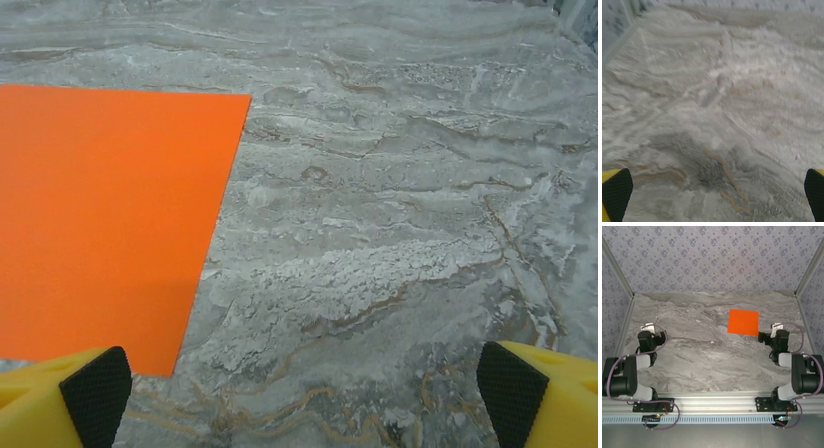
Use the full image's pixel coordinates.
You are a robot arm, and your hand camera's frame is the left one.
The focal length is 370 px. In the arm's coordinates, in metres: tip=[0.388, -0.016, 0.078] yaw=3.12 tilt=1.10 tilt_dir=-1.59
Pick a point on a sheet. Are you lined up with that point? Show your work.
Sheet: at (103, 220)
Spot straight below the gripper: (306, 411)
Offset right in the image ≈ -0.109 m
Offset up in the image ≈ 0.094 m
Image right, in the arm's axes = (cos(yaw), sin(yaw)) = (cos(3.12), sin(3.12)) = (-1.000, 0.022)
Image up, in the arm's axes = (-sin(yaw), cos(yaw)) = (-0.022, -1.000)
Move = offset right × image right + offset up × image up = -0.109 × (-1.000, 0.022) + 0.094 × (-0.022, -1.000) = (0.107, -0.096) m
New position = tip + move = (0.388, -0.016) + (0.107, -0.096) = (0.495, -0.112) m
Distance to move = √(0.107² + (-0.096)²) = 0.144 m
Lined up (within 0.02 m)? 0.144 ≥ 0.02, so no
